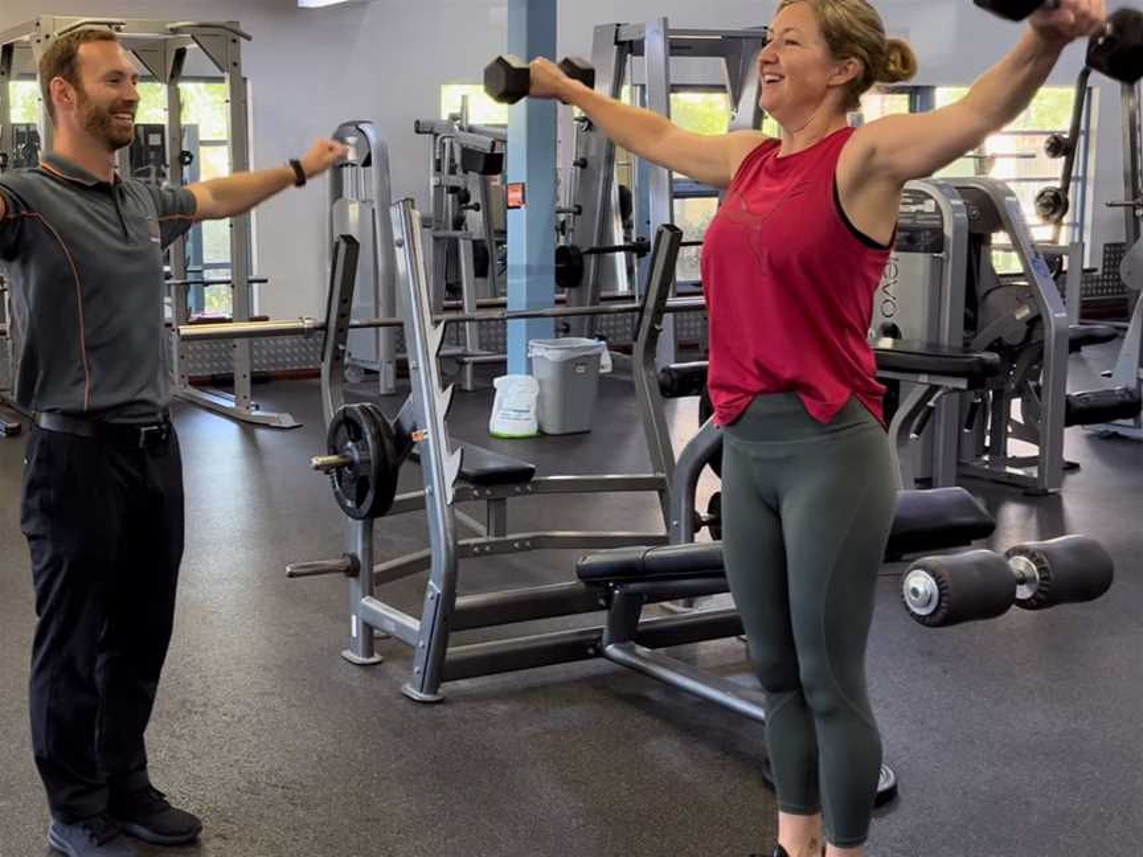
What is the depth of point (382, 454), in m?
3.158
